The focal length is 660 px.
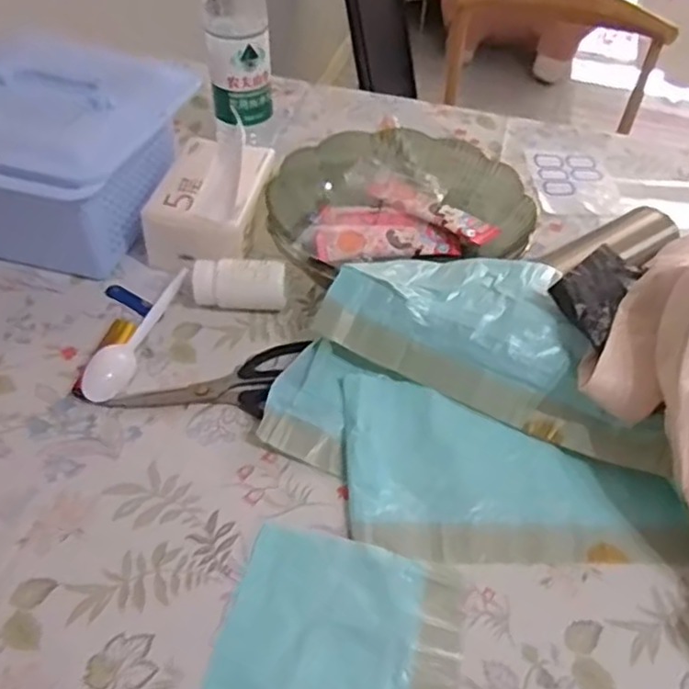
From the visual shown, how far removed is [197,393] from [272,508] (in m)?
0.12

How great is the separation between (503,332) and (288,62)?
1.85 meters

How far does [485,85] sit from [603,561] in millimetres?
2596

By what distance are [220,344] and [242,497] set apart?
151mm

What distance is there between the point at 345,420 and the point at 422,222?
0.25m

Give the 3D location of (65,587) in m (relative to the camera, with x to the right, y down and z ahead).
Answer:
(-0.178, 0.156, 0.411)

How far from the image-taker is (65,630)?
0.39 m

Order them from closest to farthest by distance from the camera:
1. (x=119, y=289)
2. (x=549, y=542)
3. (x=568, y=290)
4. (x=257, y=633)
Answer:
(x=257, y=633) → (x=549, y=542) → (x=568, y=290) → (x=119, y=289)

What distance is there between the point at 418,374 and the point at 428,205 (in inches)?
8.67

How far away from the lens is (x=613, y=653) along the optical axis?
38.8 centimetres

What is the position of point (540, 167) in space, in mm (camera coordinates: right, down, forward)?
(222, -197, 765)

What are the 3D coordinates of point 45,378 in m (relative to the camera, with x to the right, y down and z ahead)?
(-0.240, 0.029, 0.534)

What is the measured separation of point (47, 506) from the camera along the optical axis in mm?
450

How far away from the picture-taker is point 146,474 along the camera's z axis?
0.47 meters

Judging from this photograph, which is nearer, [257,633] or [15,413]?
[257,633]

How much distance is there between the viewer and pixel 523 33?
8.411ft

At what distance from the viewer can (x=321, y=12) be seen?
6.801 ft

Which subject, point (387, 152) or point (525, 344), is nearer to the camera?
point (525, 344)

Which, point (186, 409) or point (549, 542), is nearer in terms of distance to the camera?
point (549, 542)

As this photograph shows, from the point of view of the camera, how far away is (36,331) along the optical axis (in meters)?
0.57

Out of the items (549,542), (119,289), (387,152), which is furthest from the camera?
(387,152)

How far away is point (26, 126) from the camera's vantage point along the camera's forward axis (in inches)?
23.70

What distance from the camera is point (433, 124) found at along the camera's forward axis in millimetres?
824
